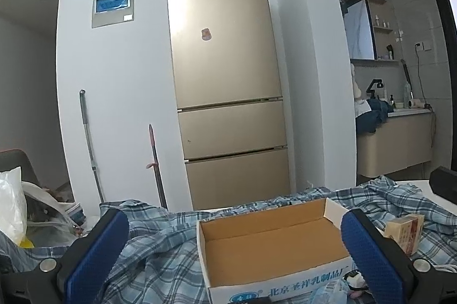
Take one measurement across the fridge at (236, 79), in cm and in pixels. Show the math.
Physical span: about 50.8 cm
Endpoints: (175, 86), (278, 75)
Apparent span = sqrt((278 - 175)^2 + (86 - 75)^2) = 104 px
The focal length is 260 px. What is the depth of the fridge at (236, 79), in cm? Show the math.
Depth = focal length * physical span / apparent span = 260 * 50.8 / 104 = 127.0 cm
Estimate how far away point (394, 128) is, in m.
1.443
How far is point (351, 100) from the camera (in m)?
1.405
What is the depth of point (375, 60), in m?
1.837
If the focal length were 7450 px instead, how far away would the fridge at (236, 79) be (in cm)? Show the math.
Depth = focal length * physical span / apparent span = 7450 * 50.8 / 104 = 3639.0 cm
